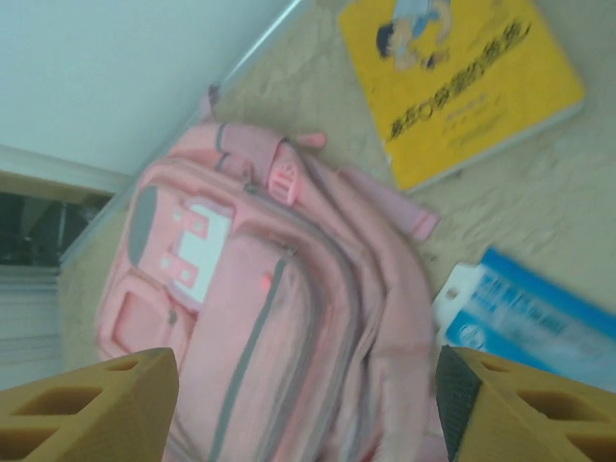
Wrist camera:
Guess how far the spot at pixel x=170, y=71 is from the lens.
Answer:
56.8 centimeters.
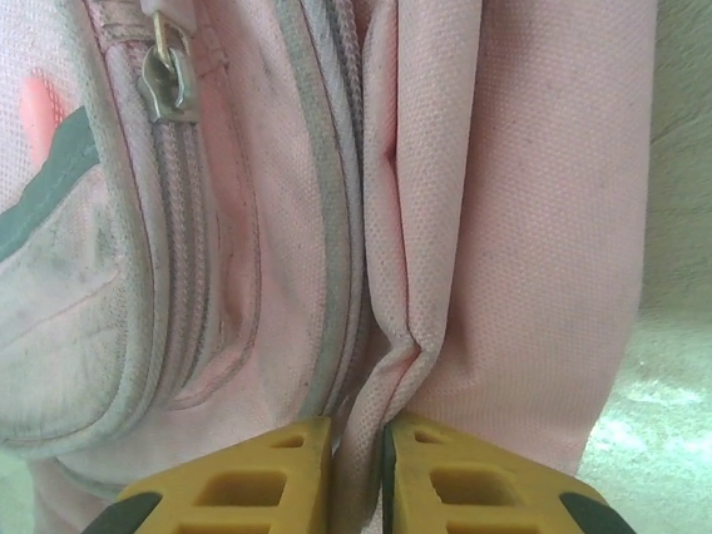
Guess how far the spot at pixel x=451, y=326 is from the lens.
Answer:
9.1 centimeters.
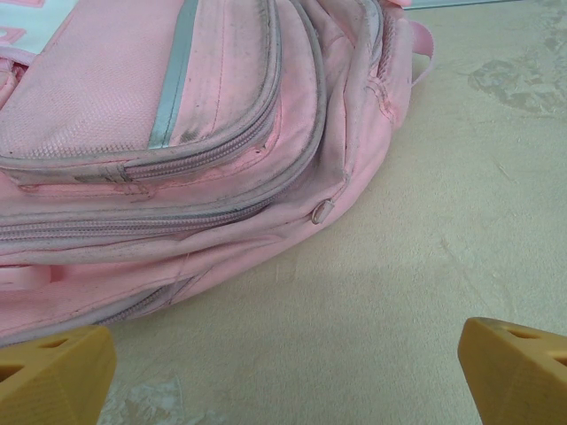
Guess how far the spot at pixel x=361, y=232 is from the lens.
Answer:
19.4 centimeters.
